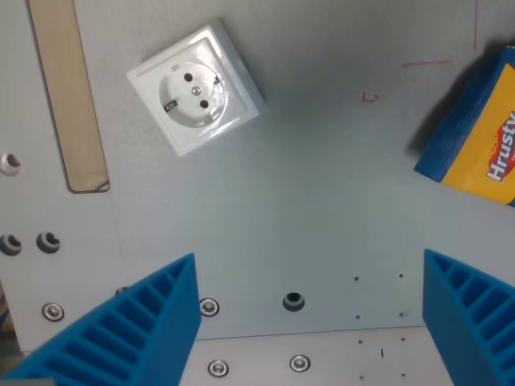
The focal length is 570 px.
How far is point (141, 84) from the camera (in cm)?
35.9
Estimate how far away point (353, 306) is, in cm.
48.8
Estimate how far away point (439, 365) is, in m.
0.52
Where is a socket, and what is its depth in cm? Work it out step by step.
Position in the image: (195, 87)
Endpoints: (153, 115), (242, 64)
Apparent span = √((242 - 153)² + (115 - 64)²) = 103 px
Physical span ≈ 6.7 cm
Distance = focal length × physical span / apparent span = 570 × 6.7 / 103 = 37.1 cm
